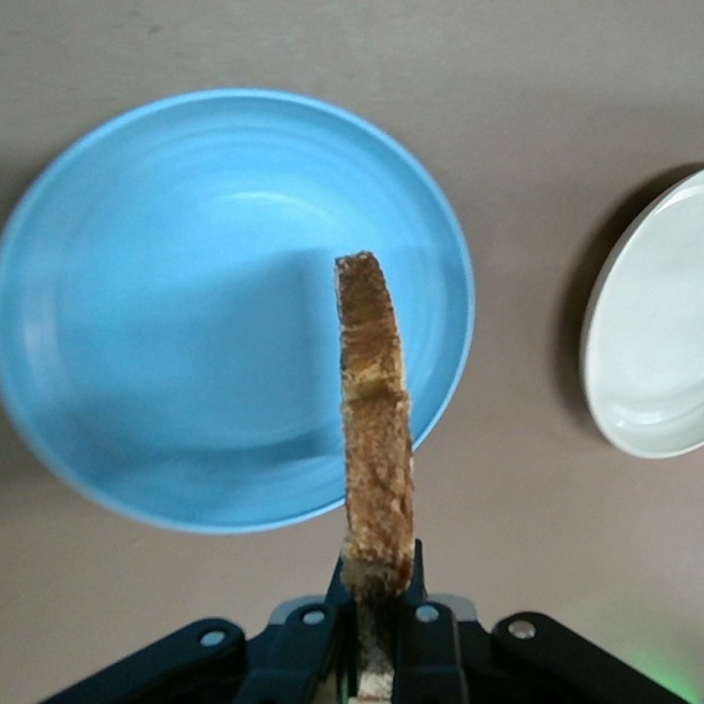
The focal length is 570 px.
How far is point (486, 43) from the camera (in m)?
0.266
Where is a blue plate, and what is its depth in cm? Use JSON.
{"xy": [162, 326], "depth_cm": 24.2}
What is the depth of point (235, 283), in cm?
24.9
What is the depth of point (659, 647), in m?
0.553
